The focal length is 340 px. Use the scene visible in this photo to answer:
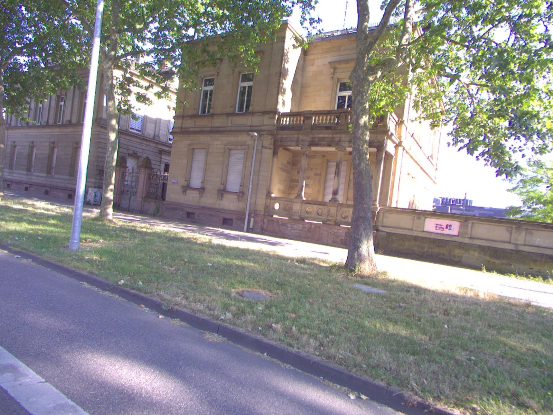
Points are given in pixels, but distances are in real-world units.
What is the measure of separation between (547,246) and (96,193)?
23.8 meters

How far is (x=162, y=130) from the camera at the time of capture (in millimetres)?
27893

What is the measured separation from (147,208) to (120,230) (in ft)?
31.4

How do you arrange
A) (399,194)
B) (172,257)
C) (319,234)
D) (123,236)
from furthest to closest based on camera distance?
(399,194) → (319,234) → (123,236) → (172,257)

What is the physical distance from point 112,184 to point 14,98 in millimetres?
13119

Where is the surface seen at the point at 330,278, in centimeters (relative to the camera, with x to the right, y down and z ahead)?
(116, 147, 730)

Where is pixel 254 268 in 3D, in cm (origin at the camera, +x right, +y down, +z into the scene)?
(-48, 127, 733)

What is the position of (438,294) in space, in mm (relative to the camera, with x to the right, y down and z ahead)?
(3191, 1654, 6672)

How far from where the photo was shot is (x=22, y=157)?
2940 centimetres

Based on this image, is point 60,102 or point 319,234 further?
point 60,102

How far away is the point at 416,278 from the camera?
26.6 feet

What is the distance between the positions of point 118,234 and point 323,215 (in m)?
9.66

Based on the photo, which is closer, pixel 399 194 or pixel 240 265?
pixel 240 265

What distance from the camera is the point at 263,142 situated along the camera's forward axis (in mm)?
16179

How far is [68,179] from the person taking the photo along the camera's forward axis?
25.2 metres

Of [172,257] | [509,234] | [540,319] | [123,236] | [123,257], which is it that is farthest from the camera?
[509,234]

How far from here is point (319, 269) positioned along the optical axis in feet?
26.6

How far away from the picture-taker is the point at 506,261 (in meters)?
11.1

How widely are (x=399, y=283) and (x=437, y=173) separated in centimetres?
2041

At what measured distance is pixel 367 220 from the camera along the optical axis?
26.0ft

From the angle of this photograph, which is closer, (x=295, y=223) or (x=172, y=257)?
(x=172, y=257)

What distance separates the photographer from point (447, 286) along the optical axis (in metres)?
7.53

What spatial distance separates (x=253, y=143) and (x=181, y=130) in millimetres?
5073
